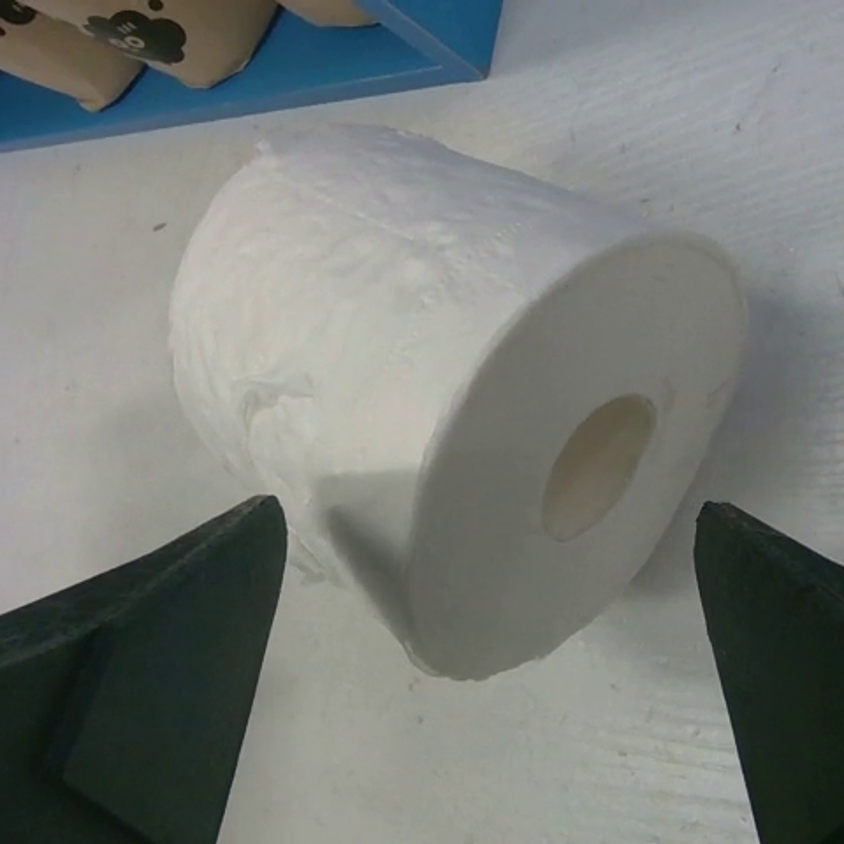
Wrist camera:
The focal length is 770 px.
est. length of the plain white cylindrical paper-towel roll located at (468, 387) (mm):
136
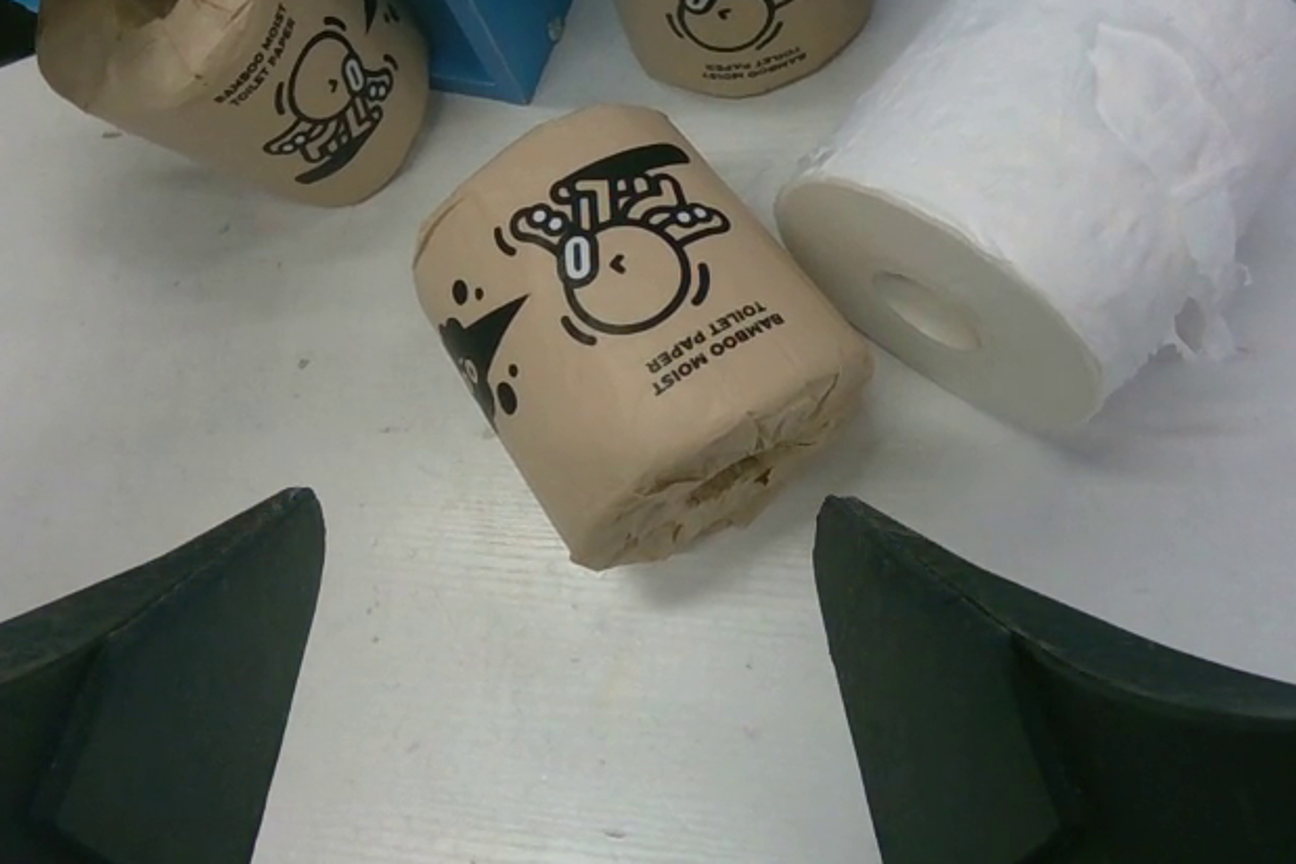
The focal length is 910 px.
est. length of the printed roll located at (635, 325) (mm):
143
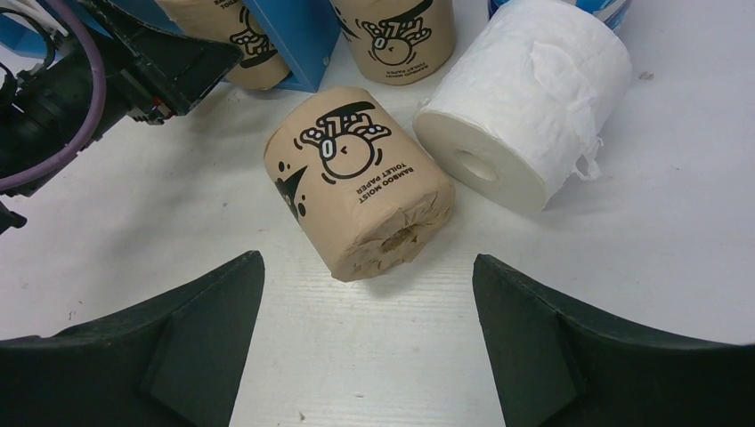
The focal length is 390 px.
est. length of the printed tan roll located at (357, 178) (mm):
149
